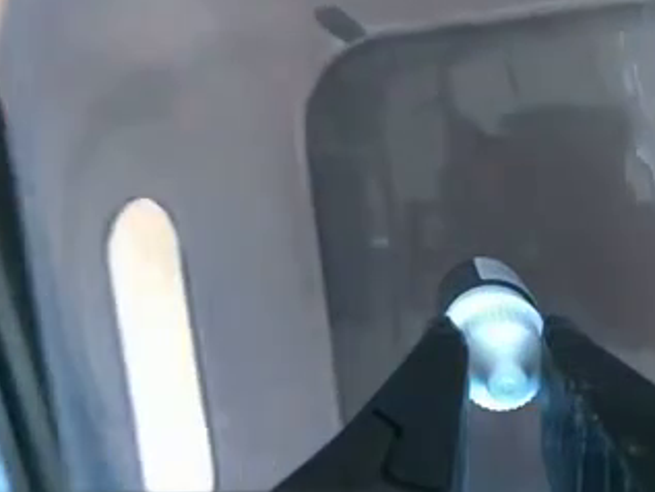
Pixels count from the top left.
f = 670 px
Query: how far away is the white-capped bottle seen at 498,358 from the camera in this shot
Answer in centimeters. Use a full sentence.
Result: The distance between the lens and the white-capped bottle seen at 498,358 is 9.9 centimeters.
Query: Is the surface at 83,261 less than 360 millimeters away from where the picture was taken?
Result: yes
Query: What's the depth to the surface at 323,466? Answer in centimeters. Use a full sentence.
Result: In camera coordinates, the surface at 323,466 has a depth of 6.3 centimeters.
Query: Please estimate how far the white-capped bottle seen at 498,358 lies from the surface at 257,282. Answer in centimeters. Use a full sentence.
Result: The distance from the white-capped bottle seen at 498,358 to the surface at 257,282 is 8.7 centimeters.
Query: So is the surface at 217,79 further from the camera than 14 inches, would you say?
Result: no
